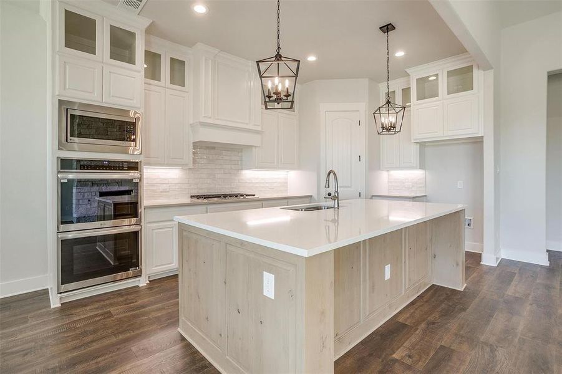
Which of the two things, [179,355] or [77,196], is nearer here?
[179,355]

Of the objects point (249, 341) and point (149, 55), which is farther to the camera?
point (149, 55)

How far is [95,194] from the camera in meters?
2.83

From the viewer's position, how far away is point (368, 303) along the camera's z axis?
7.39ft

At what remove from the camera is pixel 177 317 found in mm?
2457

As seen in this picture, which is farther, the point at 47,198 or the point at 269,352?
the point at 47,198

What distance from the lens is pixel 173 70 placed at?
375 cm

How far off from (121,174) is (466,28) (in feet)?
12.0

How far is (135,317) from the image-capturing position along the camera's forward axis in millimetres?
2443

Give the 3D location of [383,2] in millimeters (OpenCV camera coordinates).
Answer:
(1014, -1816, 2834)

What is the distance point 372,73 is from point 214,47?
8.44 feet

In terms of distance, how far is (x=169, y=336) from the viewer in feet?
7.06

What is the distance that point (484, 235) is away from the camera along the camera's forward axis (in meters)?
3.91

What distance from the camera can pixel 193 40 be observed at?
364 centimetres

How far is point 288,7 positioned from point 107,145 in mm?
2297

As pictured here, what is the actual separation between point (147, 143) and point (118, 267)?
1456 mm

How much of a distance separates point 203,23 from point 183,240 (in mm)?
2494

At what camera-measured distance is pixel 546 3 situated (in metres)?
3.50

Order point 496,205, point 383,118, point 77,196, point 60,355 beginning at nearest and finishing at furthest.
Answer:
point 60,355 → point 77,196 → point 383,118 → point 496,205

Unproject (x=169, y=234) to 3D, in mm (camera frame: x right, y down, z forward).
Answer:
(-1314, 554, 3387)

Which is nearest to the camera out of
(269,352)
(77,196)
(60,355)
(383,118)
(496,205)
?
(269,352)

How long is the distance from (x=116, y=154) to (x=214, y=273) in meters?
1.90

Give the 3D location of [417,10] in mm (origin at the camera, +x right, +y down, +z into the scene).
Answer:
(1407, -1815, 2963)
